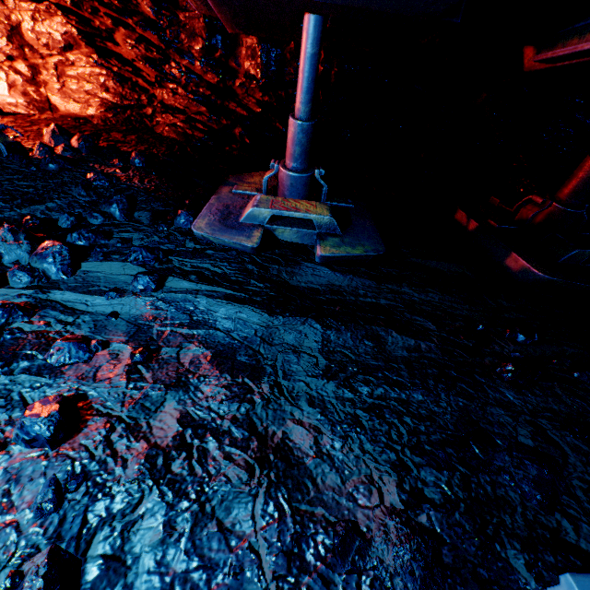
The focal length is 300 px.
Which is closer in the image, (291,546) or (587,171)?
(291,546)

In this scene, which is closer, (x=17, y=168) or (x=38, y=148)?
(x=17, y=168)

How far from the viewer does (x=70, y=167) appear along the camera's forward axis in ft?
10.3

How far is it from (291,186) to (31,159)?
9.16ft

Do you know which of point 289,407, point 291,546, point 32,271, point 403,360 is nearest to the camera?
point 291,546

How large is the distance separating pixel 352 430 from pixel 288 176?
8.07 ft

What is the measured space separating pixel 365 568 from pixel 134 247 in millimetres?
2290

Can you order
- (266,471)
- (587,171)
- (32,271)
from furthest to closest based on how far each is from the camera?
1. (587,171)
2. (32,271)
3. (266,471)

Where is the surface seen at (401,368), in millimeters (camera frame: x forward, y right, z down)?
(1776, 641, 441)

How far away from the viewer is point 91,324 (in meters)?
1.78

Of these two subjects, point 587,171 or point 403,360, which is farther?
point 587,171

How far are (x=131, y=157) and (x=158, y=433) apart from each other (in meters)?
3.36

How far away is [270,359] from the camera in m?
1.73

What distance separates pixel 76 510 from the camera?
3.52 feet

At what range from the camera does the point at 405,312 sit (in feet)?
7.26

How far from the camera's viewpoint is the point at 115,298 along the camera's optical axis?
1948 mm

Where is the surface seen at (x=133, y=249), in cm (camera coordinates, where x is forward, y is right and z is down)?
(221, -121, -34)

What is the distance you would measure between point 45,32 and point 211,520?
6.32m

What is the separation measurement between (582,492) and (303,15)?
11.5 ft

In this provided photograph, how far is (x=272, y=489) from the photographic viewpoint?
1.21 meters

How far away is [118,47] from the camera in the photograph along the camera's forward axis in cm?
427

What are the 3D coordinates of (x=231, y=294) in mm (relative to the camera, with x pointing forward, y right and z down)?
(2070, -443, -3)

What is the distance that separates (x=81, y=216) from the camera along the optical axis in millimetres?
2658
